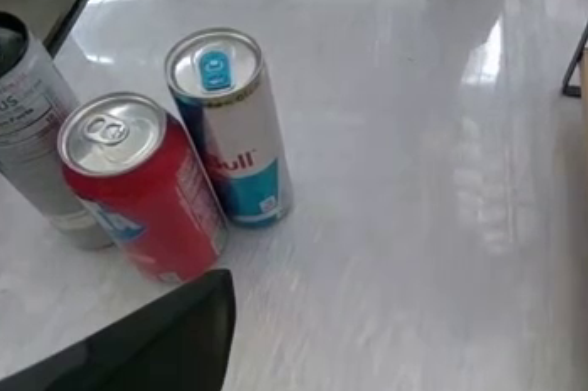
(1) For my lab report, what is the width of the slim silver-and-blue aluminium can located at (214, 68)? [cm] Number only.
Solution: 4.6
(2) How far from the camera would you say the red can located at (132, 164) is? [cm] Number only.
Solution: 26.0
